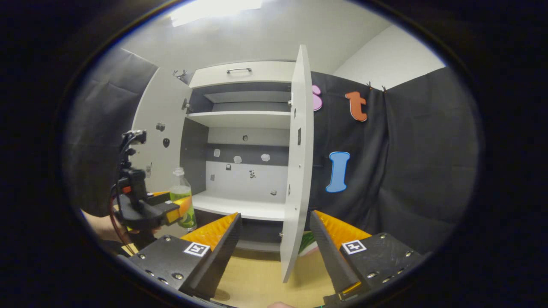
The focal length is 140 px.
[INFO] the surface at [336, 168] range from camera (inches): 35.3
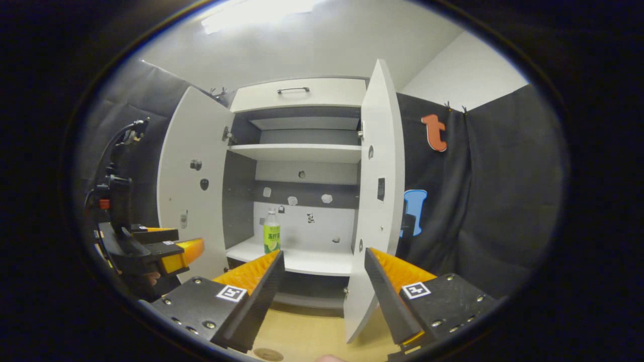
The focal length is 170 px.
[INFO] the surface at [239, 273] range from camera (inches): 3.6
